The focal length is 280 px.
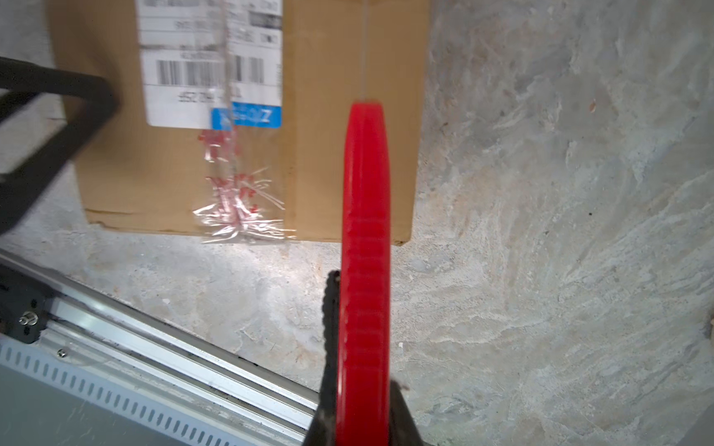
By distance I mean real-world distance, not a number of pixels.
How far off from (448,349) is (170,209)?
309mm

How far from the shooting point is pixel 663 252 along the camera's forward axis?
0.996 feet

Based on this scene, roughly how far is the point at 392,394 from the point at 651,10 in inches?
15.42

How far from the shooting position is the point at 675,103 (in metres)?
0.279

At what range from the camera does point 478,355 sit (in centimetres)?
32.5

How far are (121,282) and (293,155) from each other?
29.3 cm

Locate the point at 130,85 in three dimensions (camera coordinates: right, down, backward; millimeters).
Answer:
(-123, -70, -155)

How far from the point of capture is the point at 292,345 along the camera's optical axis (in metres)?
0.322

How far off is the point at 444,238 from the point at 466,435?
249 mm

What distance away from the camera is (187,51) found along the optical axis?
5.91 inches

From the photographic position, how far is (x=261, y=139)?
15.6 cm

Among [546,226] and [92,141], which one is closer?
[92,141]

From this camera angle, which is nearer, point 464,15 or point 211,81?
point 211,81

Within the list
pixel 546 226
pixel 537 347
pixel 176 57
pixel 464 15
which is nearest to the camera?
pixel 176 57

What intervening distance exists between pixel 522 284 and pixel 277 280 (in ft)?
0.904

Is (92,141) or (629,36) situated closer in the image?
(92,141)

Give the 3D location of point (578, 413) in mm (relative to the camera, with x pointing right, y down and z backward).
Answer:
(280, 226, -338)

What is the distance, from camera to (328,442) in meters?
0.060

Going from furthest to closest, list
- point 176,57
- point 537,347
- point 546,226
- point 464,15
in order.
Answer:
point 537,347, point 546,226, point 464,15, point 176,57

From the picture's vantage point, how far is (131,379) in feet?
1.065

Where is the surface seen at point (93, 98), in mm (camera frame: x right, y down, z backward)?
(-133, -59, -144)

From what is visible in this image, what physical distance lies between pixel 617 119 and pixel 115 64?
40.5 cm

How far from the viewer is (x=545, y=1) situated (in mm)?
266
